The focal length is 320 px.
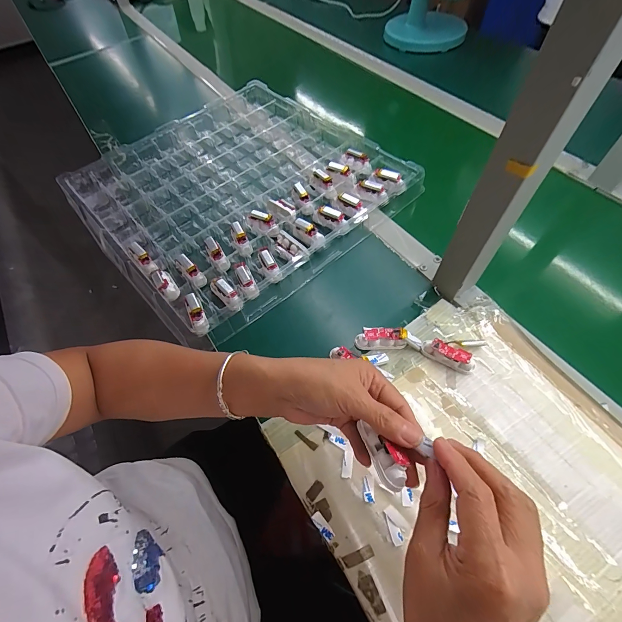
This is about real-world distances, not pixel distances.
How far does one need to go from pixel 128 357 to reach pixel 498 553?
329 millimetres

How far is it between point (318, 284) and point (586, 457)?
0.357 m

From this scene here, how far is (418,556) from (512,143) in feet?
1.102

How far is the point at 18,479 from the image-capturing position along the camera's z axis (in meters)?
0.195

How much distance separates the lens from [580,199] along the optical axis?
23.80 inches

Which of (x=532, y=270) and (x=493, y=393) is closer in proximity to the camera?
(x=493, y=393)

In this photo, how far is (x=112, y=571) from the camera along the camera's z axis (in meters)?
0.216

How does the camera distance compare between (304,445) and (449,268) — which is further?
(449,268)

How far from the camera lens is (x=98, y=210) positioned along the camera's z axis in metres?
0.576

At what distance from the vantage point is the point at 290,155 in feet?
2.116

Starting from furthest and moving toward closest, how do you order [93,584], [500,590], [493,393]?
[493,393], [93,584], [500,590]

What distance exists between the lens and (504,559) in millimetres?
175

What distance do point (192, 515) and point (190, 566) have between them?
0.185 ft

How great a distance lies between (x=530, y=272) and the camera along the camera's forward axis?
0.696m

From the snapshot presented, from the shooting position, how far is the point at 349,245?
515 millimetres

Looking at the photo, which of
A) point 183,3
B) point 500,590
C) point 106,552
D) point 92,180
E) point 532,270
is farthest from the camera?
point 183,3

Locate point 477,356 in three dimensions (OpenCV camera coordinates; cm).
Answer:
(19.9, 5.7, 40.4)

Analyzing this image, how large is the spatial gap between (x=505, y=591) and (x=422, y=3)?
1159 millimetres

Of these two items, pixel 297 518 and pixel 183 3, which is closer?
pixel 297 518

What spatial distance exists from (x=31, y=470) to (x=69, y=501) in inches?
1.49

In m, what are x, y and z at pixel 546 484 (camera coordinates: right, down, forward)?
(0.230, 0.173, 0.326)

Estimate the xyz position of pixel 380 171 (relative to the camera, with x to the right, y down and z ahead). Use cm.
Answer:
(11.1, -22.6, 56.5)

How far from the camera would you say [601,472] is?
33.3 centimetres
